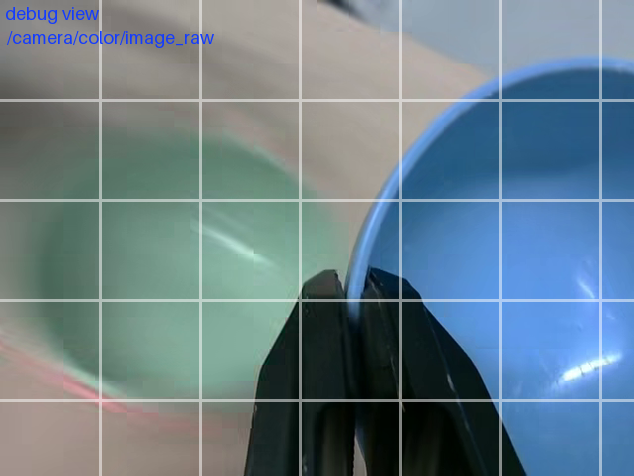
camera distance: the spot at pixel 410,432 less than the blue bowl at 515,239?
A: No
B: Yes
B

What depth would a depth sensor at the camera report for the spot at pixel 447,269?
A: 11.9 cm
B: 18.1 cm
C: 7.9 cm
A

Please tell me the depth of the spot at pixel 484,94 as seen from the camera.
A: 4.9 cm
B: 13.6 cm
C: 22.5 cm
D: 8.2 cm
D

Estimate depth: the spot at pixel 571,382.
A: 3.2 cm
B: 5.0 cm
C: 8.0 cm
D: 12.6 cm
D

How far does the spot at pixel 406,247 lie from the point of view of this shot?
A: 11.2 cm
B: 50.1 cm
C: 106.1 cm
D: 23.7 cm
A

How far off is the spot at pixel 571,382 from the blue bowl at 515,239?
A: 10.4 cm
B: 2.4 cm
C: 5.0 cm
C

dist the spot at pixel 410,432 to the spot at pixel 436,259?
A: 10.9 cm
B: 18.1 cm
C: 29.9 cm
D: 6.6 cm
D

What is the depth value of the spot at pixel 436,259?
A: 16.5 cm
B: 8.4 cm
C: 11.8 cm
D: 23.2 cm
C

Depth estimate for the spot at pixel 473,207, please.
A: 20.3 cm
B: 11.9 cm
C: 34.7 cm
B

